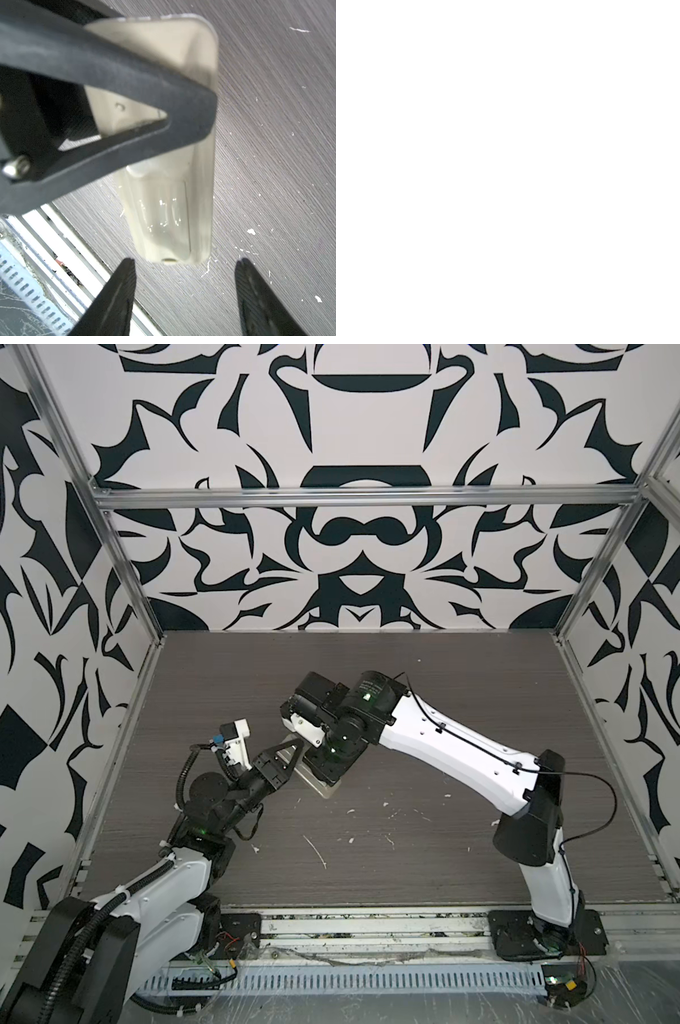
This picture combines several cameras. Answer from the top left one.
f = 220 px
Question: Horizontal and vertical move so the jaws point at the remote control @ (179,211)? (Unit: m)
Answer: left: 0.002, up: 0.016

Question: How much more must the gripper move forward for its fingers to be level with the remote control @ (179,211)? (Unit: m) Digits only.
Answer: 0.016

